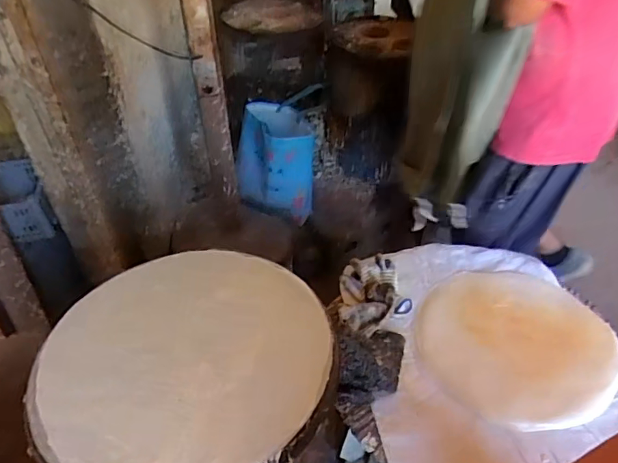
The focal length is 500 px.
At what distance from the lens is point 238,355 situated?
26.46 inches

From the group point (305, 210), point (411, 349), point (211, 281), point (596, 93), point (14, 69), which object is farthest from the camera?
point (305, 210)

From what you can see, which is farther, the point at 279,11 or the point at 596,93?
the point at 279,11

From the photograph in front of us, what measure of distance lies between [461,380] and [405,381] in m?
0.101

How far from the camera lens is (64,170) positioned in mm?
1451

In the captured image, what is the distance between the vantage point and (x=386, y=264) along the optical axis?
112.6cm

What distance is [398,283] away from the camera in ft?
3.536

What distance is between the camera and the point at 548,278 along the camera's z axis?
111.9 cm

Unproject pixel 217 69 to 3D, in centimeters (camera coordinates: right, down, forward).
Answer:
(-25.1, -44.9, 140.8)

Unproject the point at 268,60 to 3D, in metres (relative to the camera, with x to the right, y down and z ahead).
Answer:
(-0.137, -0.583, 1.719)

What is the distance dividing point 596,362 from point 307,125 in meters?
1.286

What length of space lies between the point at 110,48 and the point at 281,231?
874mm

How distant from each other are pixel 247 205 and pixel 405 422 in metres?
1.166

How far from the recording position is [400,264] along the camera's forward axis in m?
1.134

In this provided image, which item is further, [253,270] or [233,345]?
[253,270]

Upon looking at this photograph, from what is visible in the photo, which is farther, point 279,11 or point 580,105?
point 279,11

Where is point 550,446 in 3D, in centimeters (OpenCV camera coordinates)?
(40.3, 35.9, 80.7)

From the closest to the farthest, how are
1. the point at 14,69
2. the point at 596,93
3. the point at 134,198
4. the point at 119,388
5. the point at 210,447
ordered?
1. the point at 210,447
2. the point at 119,388
3. the point at 596,93
4. the point at 14,69
5. the point at 134,198

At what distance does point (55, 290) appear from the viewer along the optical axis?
179.1cm

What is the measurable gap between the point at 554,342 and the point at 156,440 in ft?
2.475

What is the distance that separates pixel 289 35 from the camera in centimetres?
170.4

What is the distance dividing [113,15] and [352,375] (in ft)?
3.553

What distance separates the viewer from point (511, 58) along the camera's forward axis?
40.13 inches
